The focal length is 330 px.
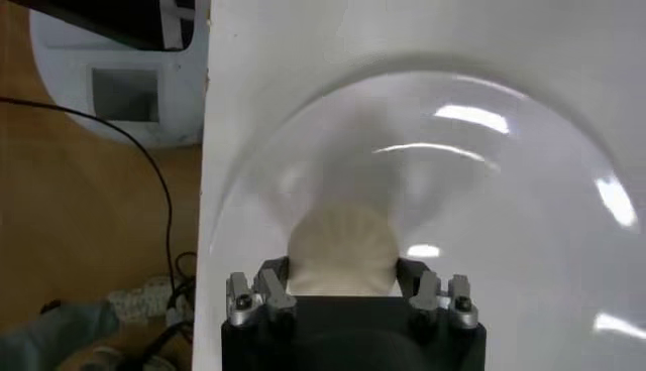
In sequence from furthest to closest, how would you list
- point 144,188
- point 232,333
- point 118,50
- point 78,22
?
point 144,188 → point 118,50 → point 78,22 → point 232,333

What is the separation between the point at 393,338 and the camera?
13.3 centimetres

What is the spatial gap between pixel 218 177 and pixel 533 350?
28.6cm

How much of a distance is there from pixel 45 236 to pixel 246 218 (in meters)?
1.194

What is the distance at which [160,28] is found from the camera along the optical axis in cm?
75.4

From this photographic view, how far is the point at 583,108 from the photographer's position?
0.251 m

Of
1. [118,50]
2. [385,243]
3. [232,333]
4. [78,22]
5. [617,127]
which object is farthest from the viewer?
[118,50]

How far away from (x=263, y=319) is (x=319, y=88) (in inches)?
7.12

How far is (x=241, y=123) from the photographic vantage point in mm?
268

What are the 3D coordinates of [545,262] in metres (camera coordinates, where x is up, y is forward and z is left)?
(-0.058, 0.253, -0.169)

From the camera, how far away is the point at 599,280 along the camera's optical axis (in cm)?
24.7

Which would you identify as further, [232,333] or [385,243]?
[385,243]

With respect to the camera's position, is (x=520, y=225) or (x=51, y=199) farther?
(x=51, y=199)

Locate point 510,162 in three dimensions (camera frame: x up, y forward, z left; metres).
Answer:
(0.018, 0.246, -0.138)

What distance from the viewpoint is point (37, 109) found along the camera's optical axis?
105.4 cm

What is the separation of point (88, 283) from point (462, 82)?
127.1 cm

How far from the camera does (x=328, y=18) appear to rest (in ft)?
0.854

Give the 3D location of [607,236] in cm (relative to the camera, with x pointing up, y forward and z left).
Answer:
(-3.6, 24.1, -20.7)

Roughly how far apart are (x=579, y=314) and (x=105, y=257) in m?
1.225

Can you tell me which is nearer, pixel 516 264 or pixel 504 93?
pixel 504 93

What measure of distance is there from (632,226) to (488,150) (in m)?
0.114

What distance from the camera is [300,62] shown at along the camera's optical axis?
0.263m

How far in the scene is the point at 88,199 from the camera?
1057 mm
